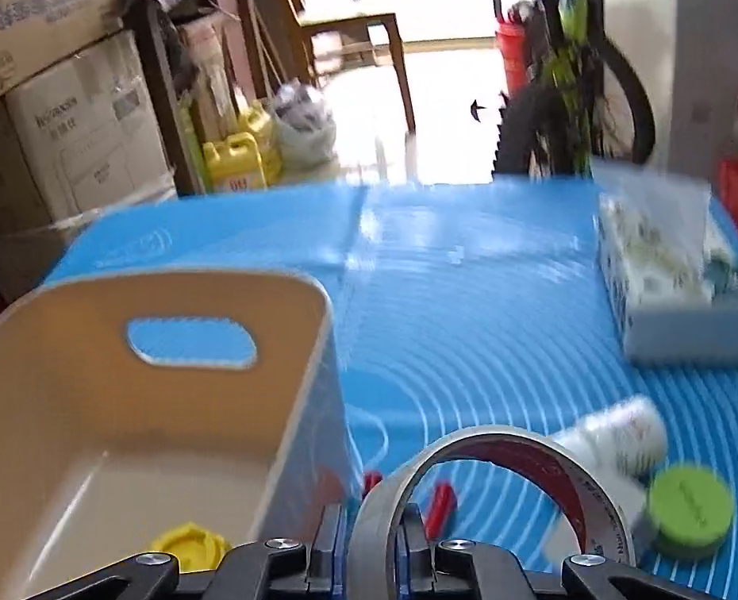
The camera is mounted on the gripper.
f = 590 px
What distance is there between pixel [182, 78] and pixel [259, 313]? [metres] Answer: Best guess: 1.33m.
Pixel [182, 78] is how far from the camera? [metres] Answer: I'd say 1.41m.
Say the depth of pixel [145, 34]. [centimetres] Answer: Roughly 116cm.
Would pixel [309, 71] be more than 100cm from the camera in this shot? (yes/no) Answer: yes
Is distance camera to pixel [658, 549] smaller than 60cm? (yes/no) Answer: yes
